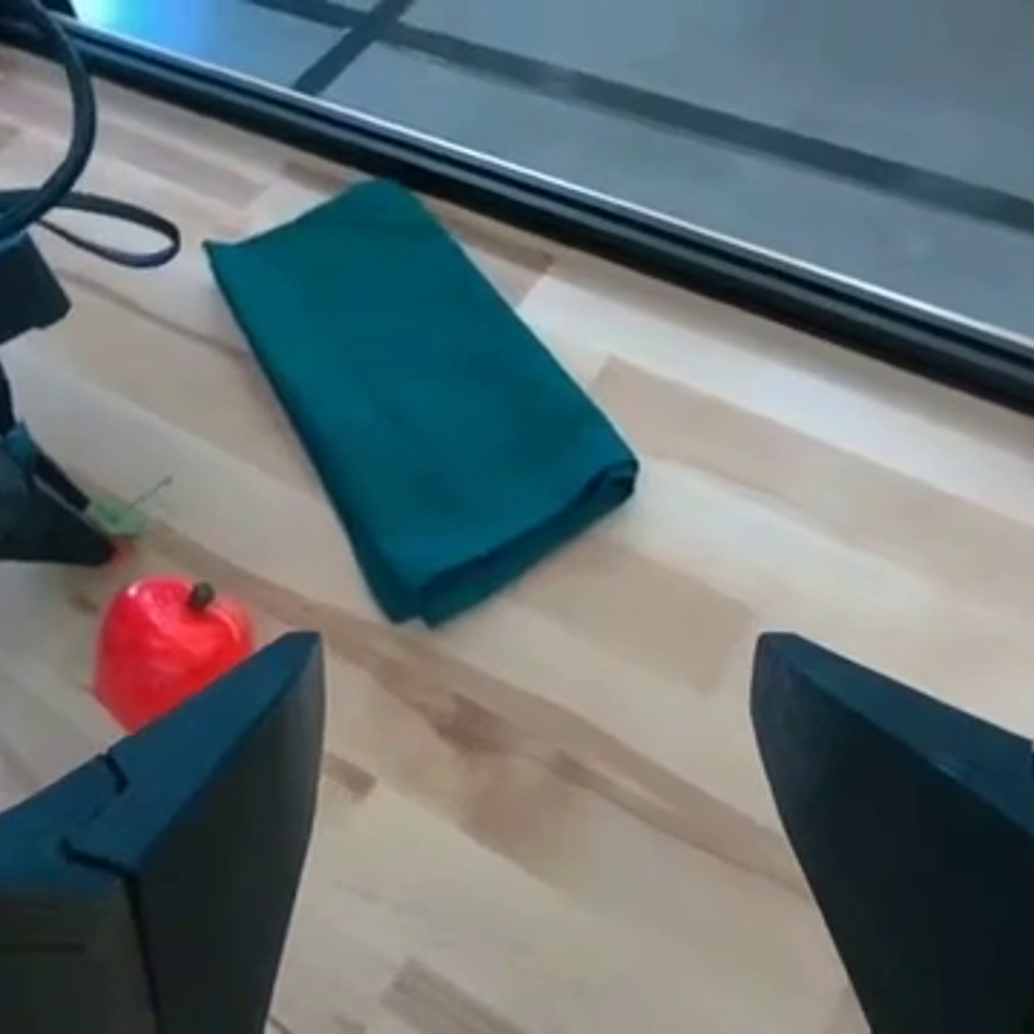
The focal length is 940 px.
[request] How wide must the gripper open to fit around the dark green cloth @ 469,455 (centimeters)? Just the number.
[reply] 11.7
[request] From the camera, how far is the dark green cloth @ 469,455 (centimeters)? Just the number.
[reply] 40.8
